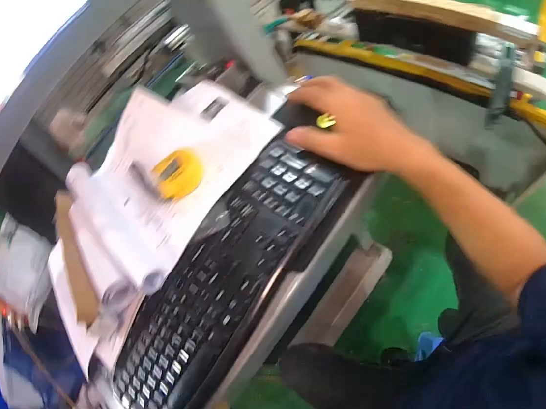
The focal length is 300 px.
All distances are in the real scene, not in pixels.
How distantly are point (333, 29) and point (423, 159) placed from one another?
40.03 inches

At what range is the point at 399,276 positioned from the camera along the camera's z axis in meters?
1.238

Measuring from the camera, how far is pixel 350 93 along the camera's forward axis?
1.068 ft

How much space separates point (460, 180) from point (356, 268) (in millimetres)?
975

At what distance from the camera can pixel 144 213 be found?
1.332ft

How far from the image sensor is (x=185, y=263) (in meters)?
0.360

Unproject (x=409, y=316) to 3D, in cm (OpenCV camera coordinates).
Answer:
(57.3, 51.3, 118.0)

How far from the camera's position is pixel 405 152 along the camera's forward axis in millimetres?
297

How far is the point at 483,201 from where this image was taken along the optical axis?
27.0cm

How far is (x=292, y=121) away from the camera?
1.301ft

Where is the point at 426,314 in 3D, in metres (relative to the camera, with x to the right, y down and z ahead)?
(0.669, 0.524, 1.192)

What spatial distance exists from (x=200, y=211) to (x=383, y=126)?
248 millimetres

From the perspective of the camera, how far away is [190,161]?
15.60 inches

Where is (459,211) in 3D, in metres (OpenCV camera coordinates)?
(0.201, 0.011, 0.286)

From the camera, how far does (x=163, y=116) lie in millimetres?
454
